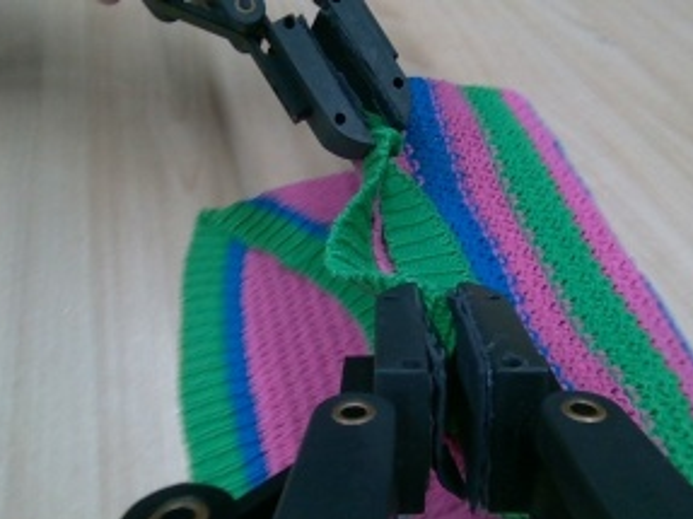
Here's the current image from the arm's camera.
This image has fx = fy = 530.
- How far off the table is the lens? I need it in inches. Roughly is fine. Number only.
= 6
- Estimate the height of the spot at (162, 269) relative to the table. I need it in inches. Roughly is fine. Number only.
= 0
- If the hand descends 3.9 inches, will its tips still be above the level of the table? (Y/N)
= N
